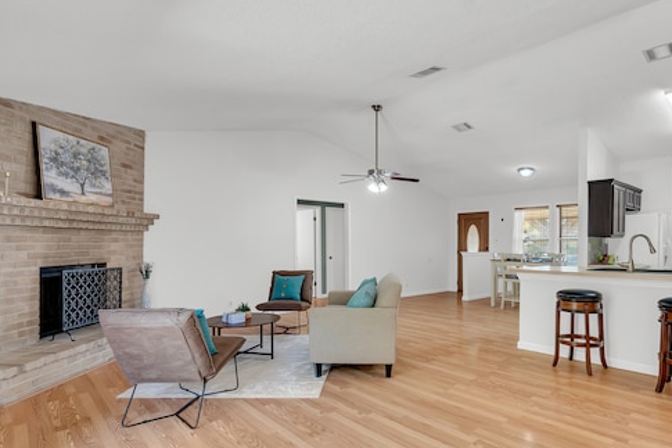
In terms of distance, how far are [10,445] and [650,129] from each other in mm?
7307

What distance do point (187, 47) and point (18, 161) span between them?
2348 mm

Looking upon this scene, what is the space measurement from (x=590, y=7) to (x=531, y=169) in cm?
452

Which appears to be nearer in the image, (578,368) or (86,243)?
(578,368)

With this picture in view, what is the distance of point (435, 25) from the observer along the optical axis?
2.97 metres

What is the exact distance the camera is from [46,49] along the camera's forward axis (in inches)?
126

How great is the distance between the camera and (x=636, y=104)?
14.9 feet

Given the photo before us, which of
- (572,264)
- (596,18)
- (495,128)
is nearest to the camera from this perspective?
(596,18)

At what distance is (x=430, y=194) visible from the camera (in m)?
9.28

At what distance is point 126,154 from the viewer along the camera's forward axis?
558 centimetres

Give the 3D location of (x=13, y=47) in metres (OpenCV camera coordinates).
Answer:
(-2.29, -1.25, 3.17)

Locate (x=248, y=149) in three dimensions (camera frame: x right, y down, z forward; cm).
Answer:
(-138, -120, 670)

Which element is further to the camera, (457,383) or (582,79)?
(582,79)

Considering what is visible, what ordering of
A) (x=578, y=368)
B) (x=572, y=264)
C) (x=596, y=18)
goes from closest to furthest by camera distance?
(x=596, y=18), (x=578, y=368), (x=572, y=264)

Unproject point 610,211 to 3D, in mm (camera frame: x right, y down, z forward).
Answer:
(3648, -165, 4903)

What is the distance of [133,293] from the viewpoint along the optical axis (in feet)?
18.3

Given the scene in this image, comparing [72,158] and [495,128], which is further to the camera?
[495,128]

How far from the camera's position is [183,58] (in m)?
3.50

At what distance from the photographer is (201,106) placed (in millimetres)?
4944

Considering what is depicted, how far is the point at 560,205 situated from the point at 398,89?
199 inches

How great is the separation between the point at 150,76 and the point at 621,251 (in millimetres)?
6723

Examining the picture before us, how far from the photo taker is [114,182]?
537cm

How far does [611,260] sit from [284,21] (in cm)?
556
